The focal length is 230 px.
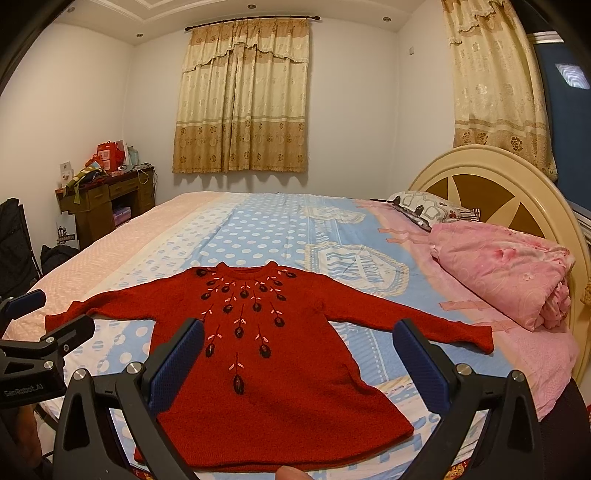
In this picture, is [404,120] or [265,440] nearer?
[265,440]

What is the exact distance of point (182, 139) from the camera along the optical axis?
2.101m

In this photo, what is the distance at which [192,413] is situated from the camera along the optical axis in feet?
0.812

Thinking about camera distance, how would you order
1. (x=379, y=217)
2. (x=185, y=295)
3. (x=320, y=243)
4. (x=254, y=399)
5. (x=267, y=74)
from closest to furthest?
(x=254, y=399) < (x=185, y=295) < (x=320, y=243) < (x=379, y=217) < (x=267, y=74)

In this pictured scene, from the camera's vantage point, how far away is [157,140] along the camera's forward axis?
2133mm

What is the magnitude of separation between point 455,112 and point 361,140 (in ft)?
4.058

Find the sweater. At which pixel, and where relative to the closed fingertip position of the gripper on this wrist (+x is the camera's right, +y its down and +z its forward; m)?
(266, 351), offset (-0.055, 0.131, 0.239)

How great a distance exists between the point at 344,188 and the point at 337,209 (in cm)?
124.6

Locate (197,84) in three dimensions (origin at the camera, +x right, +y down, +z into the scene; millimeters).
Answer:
(-1125, -1926, 1834)

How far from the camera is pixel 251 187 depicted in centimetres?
243.8

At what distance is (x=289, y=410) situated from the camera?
0.864 feet

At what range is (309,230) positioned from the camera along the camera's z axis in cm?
93.4

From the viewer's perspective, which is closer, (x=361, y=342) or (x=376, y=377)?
(x=376, y=377)

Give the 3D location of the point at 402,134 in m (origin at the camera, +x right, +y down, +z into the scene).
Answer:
(1.089, -1.246, 1.933)

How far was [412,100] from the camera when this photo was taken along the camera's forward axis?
162.7 centimetres

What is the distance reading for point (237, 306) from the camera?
0.482m

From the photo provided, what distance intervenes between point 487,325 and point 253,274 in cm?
61.6

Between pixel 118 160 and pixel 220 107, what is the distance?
135.2 cm
